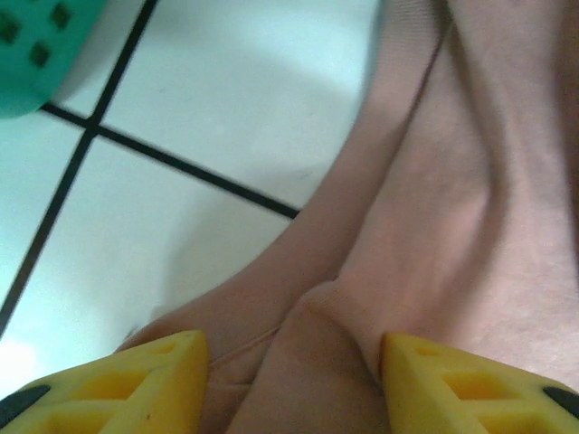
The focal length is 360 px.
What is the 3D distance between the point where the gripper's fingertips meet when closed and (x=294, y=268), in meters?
0.021

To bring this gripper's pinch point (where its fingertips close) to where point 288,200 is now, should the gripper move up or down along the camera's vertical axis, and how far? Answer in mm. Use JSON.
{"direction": "up", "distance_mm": 40}

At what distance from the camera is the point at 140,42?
105 millimetres

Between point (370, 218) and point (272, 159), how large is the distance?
0.106 feet

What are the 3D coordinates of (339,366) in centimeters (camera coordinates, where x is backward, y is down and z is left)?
(-9.5, 3.9, -1.4)

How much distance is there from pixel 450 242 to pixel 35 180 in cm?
12.1

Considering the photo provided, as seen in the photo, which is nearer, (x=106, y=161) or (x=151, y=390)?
(x=151, y=390)

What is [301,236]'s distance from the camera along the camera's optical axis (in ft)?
0.329

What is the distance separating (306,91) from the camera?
0.105 meters

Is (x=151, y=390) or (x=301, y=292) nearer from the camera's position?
(x=151, y=390)

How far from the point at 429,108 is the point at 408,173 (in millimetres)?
21

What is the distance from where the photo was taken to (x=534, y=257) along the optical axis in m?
0.101

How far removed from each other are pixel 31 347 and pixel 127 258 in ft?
0.123

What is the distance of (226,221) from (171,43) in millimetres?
56

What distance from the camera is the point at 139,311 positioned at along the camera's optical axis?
10.2cm

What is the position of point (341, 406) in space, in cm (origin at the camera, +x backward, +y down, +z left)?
(-9.4, 4.9, -1.4)

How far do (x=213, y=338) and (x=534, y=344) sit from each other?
0.294ft

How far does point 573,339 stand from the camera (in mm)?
99

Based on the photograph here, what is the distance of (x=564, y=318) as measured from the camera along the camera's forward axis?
0.100 metres

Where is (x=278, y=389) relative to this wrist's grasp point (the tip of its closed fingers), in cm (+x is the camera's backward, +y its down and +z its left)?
(0.0, 1.1, 0.4)

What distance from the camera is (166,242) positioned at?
103mm

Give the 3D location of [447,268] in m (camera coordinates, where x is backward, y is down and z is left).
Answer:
(-0.099, 0.014, -0.044)

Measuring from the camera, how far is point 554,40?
105 millimetres

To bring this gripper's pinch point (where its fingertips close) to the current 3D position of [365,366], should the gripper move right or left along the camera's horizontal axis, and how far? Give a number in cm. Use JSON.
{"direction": "right", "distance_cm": 1.9}
